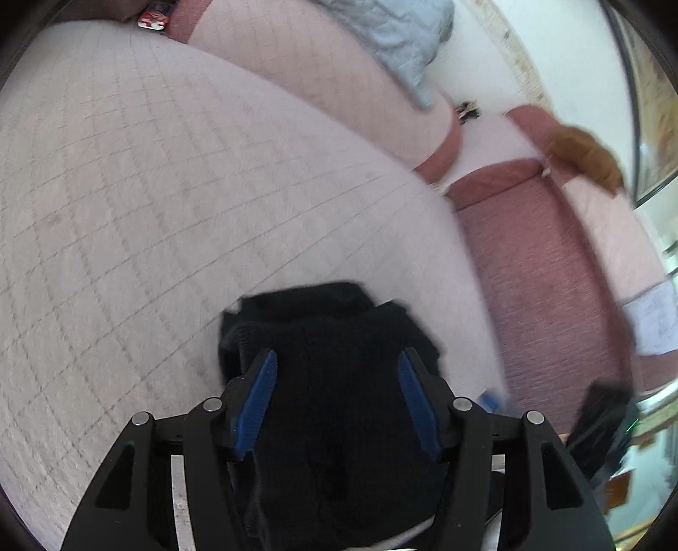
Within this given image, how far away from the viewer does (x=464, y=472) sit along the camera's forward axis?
0.147 ft

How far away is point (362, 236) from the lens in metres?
0.33

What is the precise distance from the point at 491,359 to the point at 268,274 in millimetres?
487

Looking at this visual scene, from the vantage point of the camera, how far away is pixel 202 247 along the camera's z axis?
18.3 cm

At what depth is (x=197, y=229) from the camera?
18.5 cm

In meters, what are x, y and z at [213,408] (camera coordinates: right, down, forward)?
(-0.039, 0.040, 0.069)

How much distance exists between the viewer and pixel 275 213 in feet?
0.82

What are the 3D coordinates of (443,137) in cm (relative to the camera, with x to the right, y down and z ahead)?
(27.2, -37.7, 55.5)

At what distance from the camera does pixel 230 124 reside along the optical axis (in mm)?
253

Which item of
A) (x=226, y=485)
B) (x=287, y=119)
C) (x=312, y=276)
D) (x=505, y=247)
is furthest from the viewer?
(x=505, y=247)

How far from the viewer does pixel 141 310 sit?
134mm

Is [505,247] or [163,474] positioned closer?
[163,474]

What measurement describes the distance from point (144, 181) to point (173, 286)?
10.0 centimetres

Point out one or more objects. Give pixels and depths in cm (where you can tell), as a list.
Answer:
- pants [339,403]
- orange-brown cloth [589,157]
- cushion [148,191]: 16.3 cm

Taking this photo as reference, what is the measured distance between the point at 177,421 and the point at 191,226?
0.531 feet

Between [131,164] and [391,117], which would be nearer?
[131,164]

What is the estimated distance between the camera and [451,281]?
464 millimetres

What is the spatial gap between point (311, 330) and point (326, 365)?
2.5 cm
